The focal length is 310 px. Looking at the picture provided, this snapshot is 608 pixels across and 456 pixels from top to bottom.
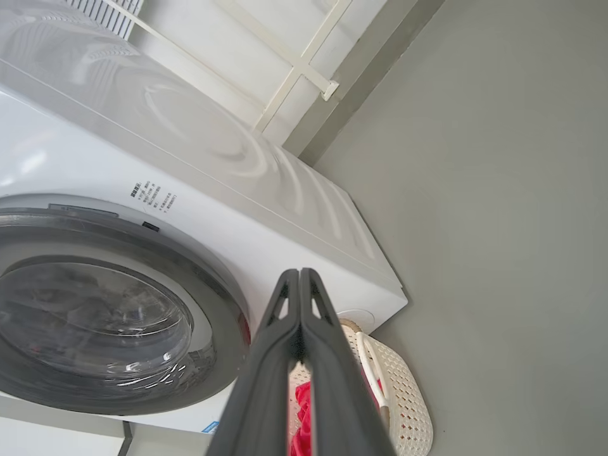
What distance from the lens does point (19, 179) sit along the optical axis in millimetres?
350

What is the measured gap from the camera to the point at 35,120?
32.2 centimetres

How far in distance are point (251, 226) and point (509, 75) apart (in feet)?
2.110

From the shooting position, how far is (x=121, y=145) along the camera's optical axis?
360 mm

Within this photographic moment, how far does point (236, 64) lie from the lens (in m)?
1.276

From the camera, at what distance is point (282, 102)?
4.343ft

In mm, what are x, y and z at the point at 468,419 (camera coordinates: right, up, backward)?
(233, -272, -430)

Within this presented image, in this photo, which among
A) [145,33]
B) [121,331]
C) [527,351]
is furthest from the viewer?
[145,33]

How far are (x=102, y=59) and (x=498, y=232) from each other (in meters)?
0.713

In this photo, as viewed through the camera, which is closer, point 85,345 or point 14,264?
point 14,264

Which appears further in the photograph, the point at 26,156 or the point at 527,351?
the point at 527,351

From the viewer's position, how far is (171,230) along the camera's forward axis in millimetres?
419

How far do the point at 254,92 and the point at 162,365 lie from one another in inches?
44.02

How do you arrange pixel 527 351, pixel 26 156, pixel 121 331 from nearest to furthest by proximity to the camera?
pixel 26 156 < pixel 527 351 < pixel 121 331

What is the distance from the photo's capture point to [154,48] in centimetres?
119.4

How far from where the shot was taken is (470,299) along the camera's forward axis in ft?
1.706

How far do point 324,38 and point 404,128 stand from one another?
1.887 ft

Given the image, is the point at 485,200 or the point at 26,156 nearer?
the point at 26,156

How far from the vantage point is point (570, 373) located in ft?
1.208

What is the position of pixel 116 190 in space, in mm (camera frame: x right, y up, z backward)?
(-228, 46, -375)

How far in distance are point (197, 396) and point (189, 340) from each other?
0.449 ft

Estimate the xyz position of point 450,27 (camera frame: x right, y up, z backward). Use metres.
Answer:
(0.427, 0.585, -0.971)

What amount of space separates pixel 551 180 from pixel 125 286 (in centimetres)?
69.3
